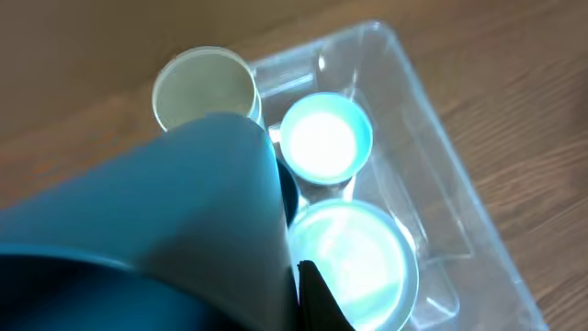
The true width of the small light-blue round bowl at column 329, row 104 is 0.121 m.
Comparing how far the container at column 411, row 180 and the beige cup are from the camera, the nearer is the beige cup.
